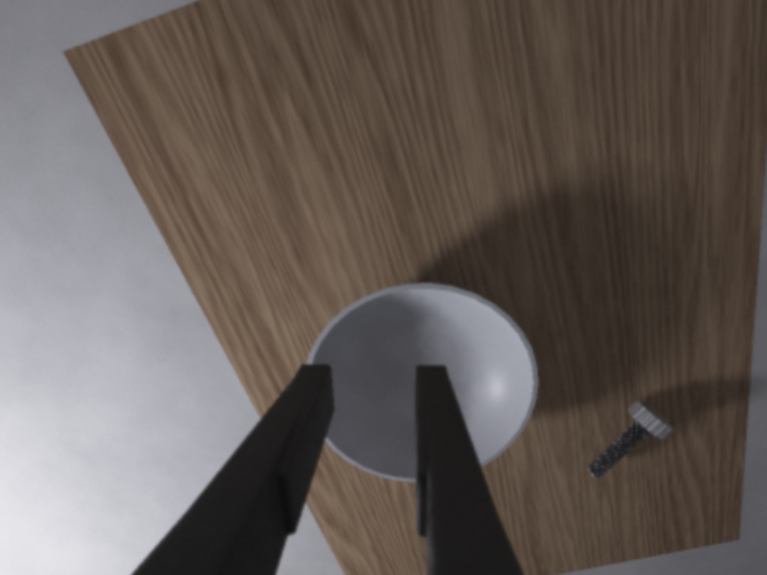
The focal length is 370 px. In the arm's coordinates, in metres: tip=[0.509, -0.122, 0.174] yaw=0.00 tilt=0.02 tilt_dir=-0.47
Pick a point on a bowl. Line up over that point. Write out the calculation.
Bowl: pixel (408, 339)
Where the gripper would land: (391, 258)
Offset right in the image: about 0.012 m
Offset up in the image: about -0.057 m
Image right, in the arm's axes = (cos(yaw), sin(yaw)) = (cos(0.00), sin(0.00)) = (1.000, 0.000)
Image up, in the arm's axes = (-sin(yaw), cos(yaw)) = (0.000, 1.000)
Move = offset right * image right + offset up * image up = 0.012 * (1.000, 0.000) + (-0.057) * (0.000, 1.000) = (0.012, -0.057) m
New position = tip + move = (0.509, -0.122) + (0.012, -0.057) = (0.521, -0.179) m
Distance to move = sqrt(0.012^2 + (-0.057)^2) = 0.058 m
Lined up before the move (within 0.02 m)? 0.058 >= 0.02, so no
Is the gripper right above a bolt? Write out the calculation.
Bolt: pixel (631, 438)
Where the gripper would land: (391, 258)
Offset right in the image: about 0.177 m
Offset up in the image: about -0.131 m
Image right, in the arm's axes = (cos(yaw), sin(yaw)) = (cos(0.00), sin(0.00)) = (1.000, 0.000)
Image up, in the arm's axes = (-sin(yaw), cos(yaw)) = (0.000, 1.000)
Move = offset right * image right + offset up * image up = 0.177 * (1.000, 0.000) + (-0.131) * (0.000, 1.000) = (0.177, -0.131) m
New position = tip + move = (0.509, -0.122) + (0.177, -0.131) = (0.686, -0.253) m
Distance to move = sqrt(0.177^2 + (-0.131)^2) = 0.220 m
Lined up (within 0.02 m)? 0.220 >= 0.02, so no
